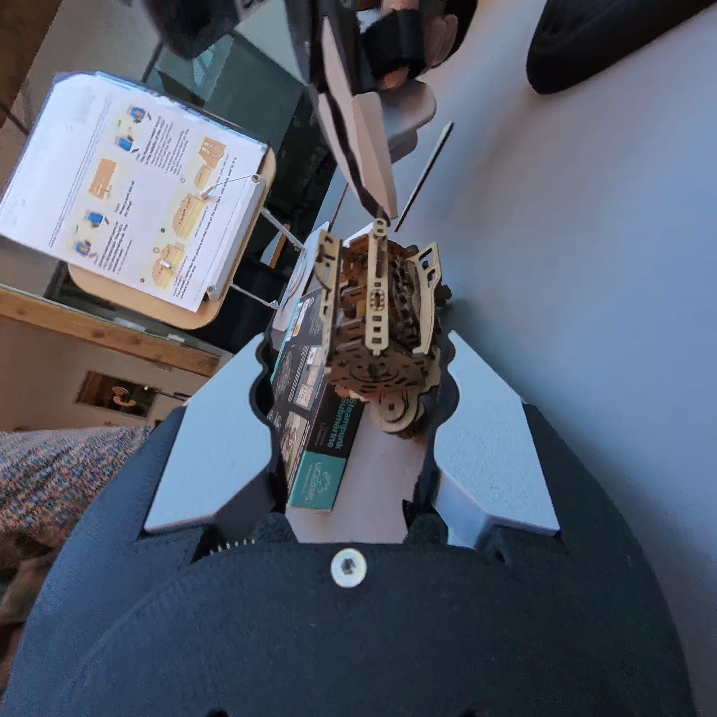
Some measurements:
**Verify: the point at x=202, y=201 has smaller depth from the camera than the point at x=703, y=345. Answer in JSON.**
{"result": false}

**Is the point at x=233, y=362 out past 50mm from the camera? Answer in JSON.**
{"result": true}

**What's the spatial distance between the point at x=371, y=5 and the point at x=217, y=19 in mm? Answer in JSON.**
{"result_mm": 93}

**Between the point at x=32, y=350 and the point at x=217, y=19, which is at greater depth? Answer in JSON.**
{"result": "point at x=32, y=350"}

**How far is the point at x=40, y=355 to the point at x=233, y=362 in mm? Answer in JSON.**
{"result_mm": 5115}

